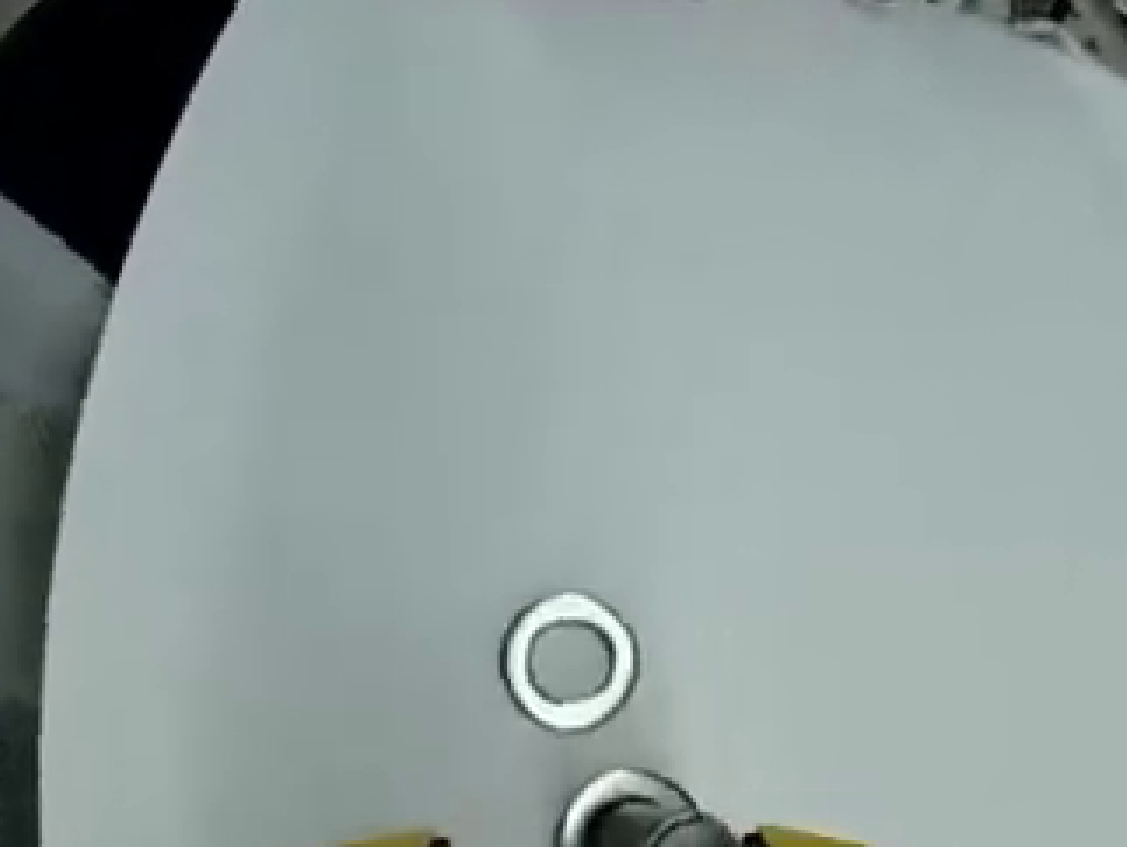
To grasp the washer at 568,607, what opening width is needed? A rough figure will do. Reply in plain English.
The washer at 568,607 has a width of 0.03 m.
